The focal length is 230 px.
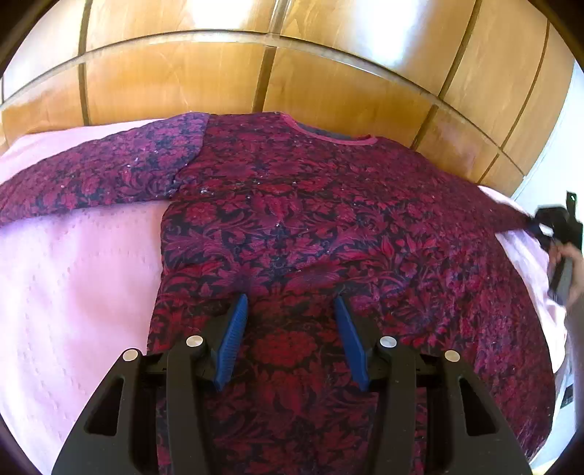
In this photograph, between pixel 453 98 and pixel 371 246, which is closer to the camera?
pixel 371 246

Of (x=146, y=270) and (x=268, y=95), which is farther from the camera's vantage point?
(x=268, y=95)

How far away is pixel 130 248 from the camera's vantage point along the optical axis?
0.416ft

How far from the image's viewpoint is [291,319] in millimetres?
115

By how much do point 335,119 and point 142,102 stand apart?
1.286 feet

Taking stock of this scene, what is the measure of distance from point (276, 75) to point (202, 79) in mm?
135

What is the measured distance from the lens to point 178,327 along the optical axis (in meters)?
0.10

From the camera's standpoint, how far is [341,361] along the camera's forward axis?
100 mm

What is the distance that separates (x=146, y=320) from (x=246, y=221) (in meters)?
0.09

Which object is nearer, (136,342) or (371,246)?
(136,342)

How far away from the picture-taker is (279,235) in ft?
0.47

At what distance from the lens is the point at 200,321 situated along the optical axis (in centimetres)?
10.1

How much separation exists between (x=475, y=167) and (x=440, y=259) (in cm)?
72.9

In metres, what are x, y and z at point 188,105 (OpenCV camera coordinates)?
(-0.193, -0.257, 0.333)

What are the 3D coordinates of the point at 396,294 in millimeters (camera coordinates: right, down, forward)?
(71, 35, 138)

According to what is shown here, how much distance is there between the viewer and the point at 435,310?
13.5 centimetres

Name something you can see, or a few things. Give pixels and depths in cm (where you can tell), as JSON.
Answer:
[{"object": "pink bedspread", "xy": [73, 285]}, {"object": "white wall", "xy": [548, 175]}, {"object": "glossy wooden panelled headboard", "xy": [256, 73], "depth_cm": 31.5}]

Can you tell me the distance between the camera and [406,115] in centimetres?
41.6
